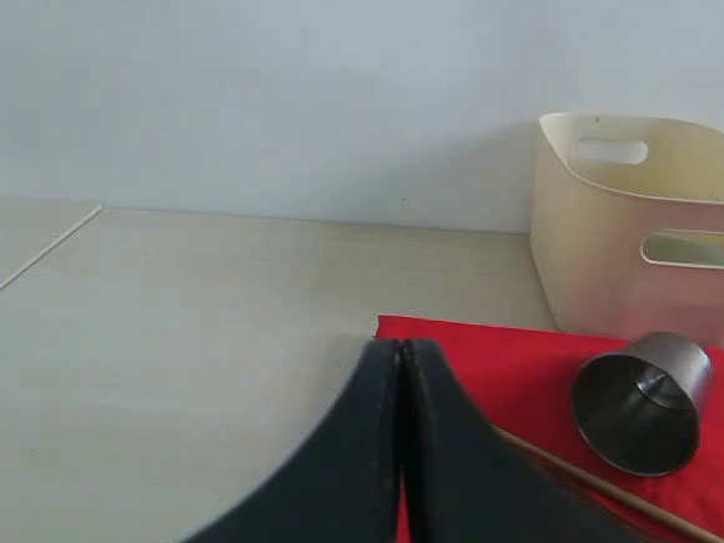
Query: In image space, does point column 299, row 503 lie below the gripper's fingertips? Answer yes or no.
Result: Yes.
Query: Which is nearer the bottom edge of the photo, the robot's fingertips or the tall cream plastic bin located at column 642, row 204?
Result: The robot's fingertips.
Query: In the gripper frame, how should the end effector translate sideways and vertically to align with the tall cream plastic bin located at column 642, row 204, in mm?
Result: right by 166, then down by 66
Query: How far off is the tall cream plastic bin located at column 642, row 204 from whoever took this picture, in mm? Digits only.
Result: 422
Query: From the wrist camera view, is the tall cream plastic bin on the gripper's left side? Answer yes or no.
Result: No.
